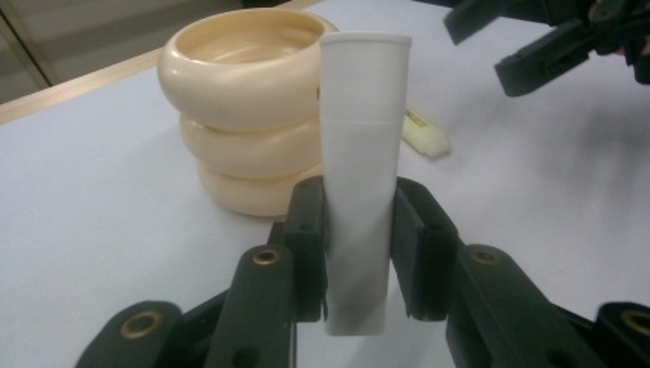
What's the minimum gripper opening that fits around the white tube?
Roughly 0.019 meters.

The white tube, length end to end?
Roughly 0.081 meters.

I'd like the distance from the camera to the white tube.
Roughly 0.081 meters.

